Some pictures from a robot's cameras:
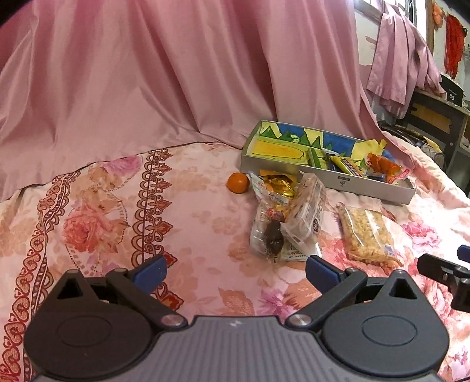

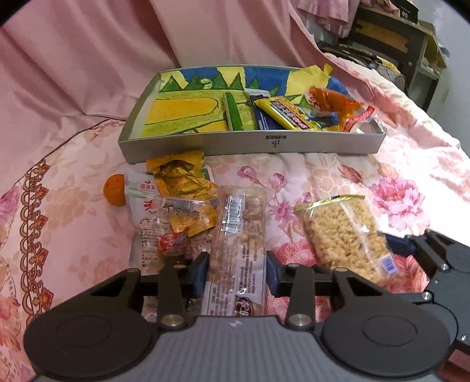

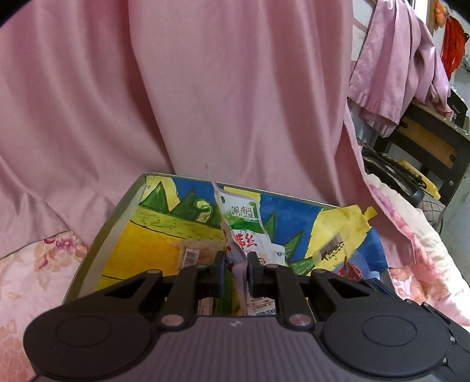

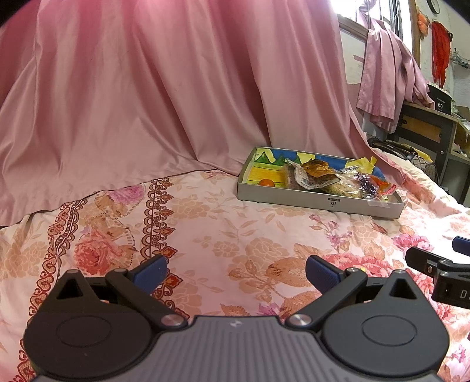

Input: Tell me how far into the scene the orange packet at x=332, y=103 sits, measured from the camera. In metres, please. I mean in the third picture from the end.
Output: 0.273 m
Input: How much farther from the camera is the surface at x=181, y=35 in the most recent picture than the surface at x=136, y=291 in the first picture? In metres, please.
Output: 0.326 m
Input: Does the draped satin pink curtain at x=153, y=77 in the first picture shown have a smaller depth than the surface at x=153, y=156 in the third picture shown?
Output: Nope
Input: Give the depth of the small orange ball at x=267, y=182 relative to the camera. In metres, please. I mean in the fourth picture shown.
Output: 0.432 m
